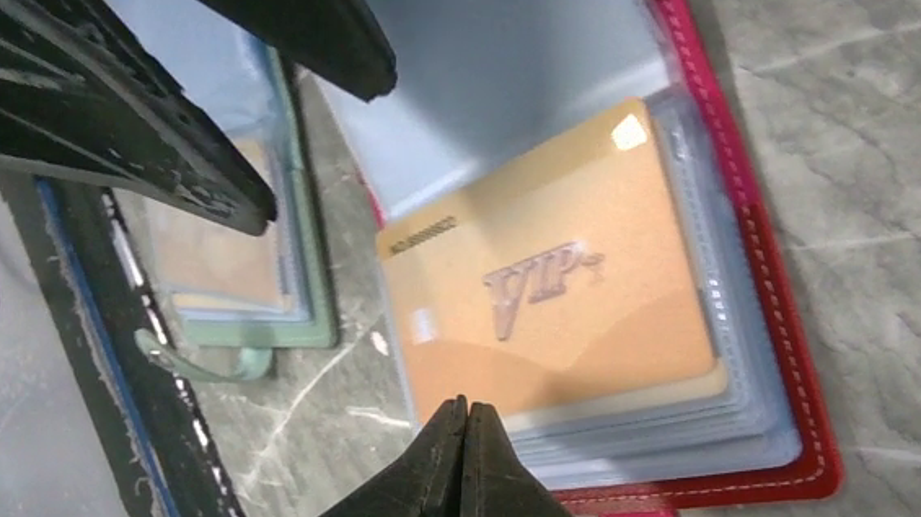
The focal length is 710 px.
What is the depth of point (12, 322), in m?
0.465
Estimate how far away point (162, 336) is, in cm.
32.5
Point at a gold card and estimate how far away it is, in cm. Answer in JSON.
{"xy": [545, 299], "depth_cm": 15.3}
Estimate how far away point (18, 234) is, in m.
0.415
